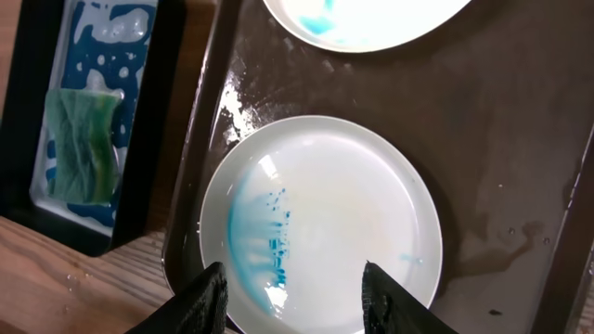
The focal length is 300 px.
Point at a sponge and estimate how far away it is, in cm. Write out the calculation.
Location: (83, 144)
Edges: (79, 204), (83, 89)
Size in pixels = sqrt((83 - 79)^2 + (204 - 89)^2) = 115 px
Real size: about 11.4 cm
Distance from the camera = focal length * real size / size in pixels = 300 * 11.4 / 115 = 29.7 cm
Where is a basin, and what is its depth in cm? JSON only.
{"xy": [28, 111], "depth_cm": 33.3}
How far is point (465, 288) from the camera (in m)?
0.207
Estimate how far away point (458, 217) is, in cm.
21.0
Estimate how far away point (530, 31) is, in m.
0.199
